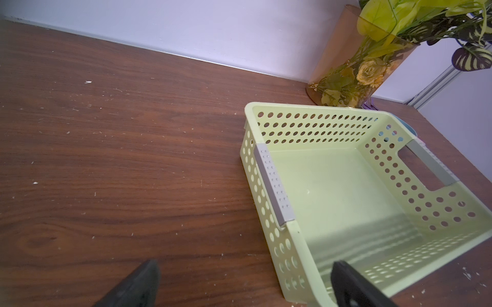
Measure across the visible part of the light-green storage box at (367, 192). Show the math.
True span ~ 24.6 cm
Edge pixels: (342, 108), (398, 291)
Span in pixels = sqrt((398 - 342)**2 + (291 - 108)**2) = 191 px
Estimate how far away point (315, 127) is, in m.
0.301
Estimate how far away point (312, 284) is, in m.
0.118
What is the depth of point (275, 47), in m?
0.437
